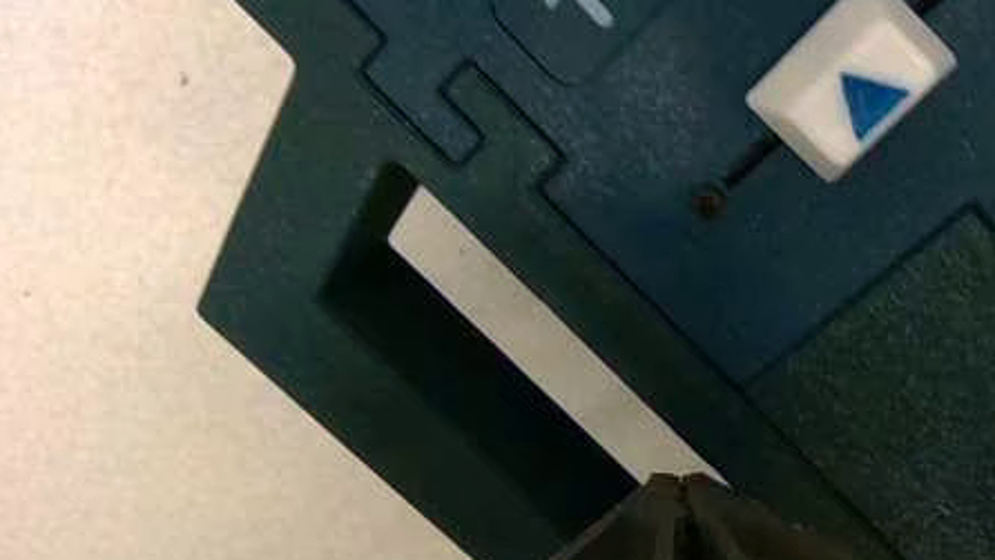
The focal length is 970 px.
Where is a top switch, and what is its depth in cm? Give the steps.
Location: (866, 61)
Endpoints: (786, 143), (915, 14)
Span in the image = sqrt((915 - 786)**2 + (143 - 14)**2) = 182 px
Real span ~ 1.8 cm
Distance = focal length * real span / span in the image = 970 * 1.8 / 182 = 9.6 cm
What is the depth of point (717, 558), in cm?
11.3
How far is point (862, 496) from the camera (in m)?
0.131
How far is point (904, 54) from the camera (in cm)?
9.4
